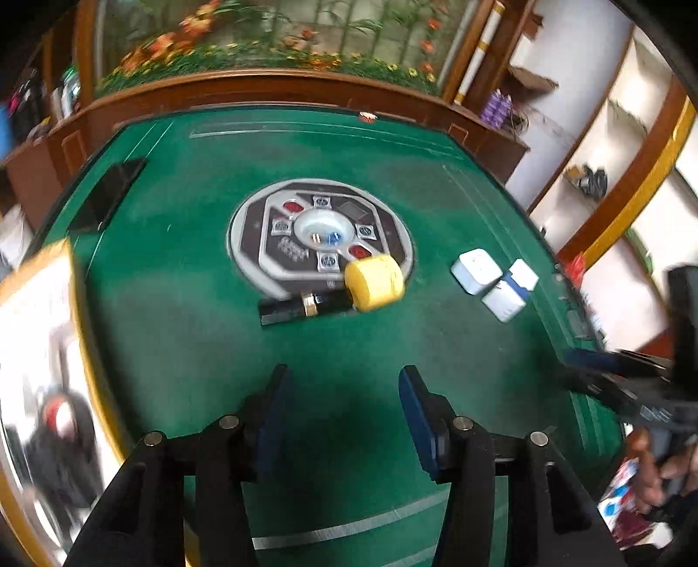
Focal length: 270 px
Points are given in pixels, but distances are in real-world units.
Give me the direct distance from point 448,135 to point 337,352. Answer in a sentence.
The Euclidean distance from point 448,135 to point 337,352 measures 0.671m.
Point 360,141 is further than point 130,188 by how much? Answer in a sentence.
The depth offset of point 360,141 relative to point 130,188 is 0.172m.
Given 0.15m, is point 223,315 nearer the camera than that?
No
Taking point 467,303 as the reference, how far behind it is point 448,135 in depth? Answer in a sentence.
In this image, point 448,135 is behind point 467,303 by roughly 0.315m.
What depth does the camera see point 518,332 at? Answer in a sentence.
The camera is separated from point 518,332 by 0.257m.
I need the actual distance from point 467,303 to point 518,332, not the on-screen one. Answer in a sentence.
The direct distance between point 467,303 and point 518,332 works out to 0.075m.
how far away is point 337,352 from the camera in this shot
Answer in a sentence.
The camera is separated from point 337,352 by 0.202m.
